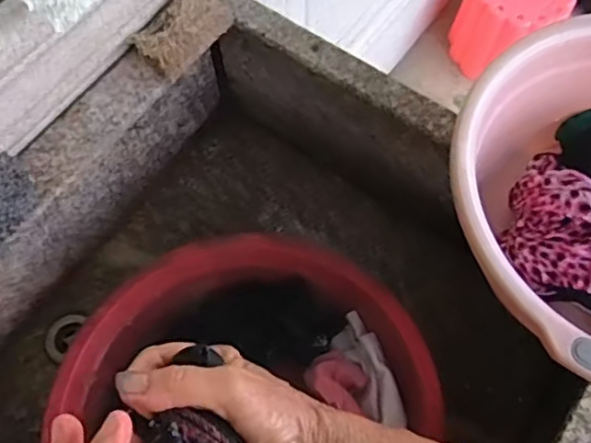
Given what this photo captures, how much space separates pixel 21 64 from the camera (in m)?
0.555

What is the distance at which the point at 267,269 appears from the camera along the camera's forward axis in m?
0.691

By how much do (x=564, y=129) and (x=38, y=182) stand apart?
51.6 centimetres

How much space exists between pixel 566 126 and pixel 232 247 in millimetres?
370

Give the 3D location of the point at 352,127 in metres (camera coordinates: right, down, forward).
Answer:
(0.068, -0.113, 0.746)

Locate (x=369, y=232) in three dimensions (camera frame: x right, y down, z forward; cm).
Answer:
(9.6, 1.5, 80.6)

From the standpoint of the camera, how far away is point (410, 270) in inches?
31.19

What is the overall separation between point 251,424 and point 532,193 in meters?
0.315

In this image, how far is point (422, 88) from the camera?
1536 mm

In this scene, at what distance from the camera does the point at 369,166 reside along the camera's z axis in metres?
0.777

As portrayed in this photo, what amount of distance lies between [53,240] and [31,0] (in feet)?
1.094

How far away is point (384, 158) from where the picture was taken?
748 millimetres

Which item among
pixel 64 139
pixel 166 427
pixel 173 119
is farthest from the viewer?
pixel 173 119

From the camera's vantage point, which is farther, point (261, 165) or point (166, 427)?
point (261, 165)

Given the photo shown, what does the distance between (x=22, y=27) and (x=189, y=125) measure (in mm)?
319

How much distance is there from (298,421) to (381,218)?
495 mm

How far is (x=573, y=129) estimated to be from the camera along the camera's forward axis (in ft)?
1.966

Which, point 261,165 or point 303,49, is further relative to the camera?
point 261,165

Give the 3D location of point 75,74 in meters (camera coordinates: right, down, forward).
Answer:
(-0.216, -0.144, 0.626)

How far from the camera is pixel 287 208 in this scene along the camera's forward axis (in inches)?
32.78

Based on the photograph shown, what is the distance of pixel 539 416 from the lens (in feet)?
2.344

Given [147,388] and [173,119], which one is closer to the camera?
[147,388]

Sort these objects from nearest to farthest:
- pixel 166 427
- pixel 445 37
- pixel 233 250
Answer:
pixel 166 427 → pixel 233 250 → pixel 445 37
